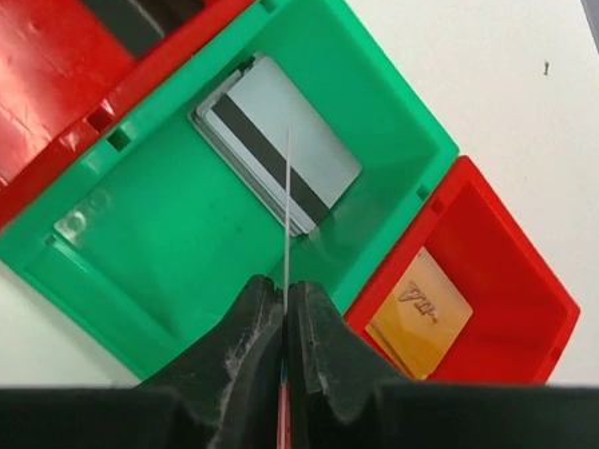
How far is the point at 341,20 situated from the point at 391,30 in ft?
0.395

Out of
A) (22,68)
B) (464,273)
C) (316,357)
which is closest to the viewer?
(316,357)

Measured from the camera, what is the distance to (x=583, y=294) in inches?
17.52

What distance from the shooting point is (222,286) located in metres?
0.302

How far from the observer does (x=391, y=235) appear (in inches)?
10.45

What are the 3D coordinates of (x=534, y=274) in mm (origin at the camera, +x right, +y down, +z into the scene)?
(124, 27, 307)

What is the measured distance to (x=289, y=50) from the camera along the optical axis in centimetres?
29.9

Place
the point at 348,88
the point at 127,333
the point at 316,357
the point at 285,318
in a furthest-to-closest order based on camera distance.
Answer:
1. the point at 348,88
2. the point at 127,333
3. the point at 285,318
4. the point at 316,357

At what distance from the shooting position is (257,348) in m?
0.092

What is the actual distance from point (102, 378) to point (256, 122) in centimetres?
15.0

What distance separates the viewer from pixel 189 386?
0.075 m

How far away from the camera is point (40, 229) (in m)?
0.218

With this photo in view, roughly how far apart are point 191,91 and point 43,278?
3.78 inches

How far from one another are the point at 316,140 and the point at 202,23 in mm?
111

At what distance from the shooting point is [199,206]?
30.0 centimetres

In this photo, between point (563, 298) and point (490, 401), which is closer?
point (490, 401)

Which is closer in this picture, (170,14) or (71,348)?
(71,348)

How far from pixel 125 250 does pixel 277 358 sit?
0.206 metres

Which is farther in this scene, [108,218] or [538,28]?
[538,28]

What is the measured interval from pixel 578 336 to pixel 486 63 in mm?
217

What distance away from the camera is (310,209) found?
32.1 cm

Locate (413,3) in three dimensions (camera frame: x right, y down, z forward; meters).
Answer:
(0.076, -0.147, 0.382)

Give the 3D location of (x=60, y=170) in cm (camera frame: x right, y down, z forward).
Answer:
(-8.5, -1.9, 20.3)
